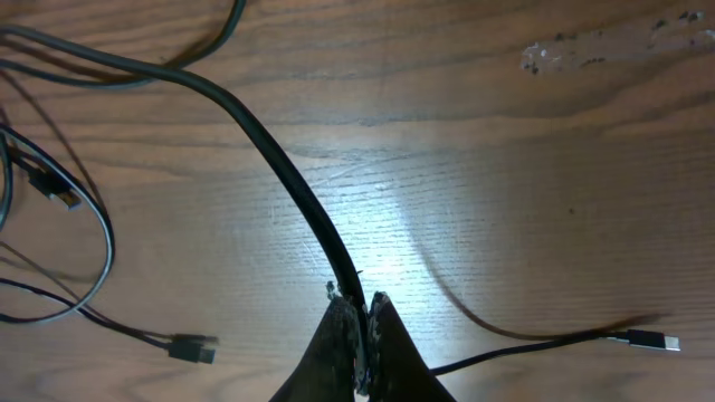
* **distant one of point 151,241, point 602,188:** point 151,241
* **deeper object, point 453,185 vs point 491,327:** point 491,327
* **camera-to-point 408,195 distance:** 22.0 cm
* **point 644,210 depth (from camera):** 20.4 cm
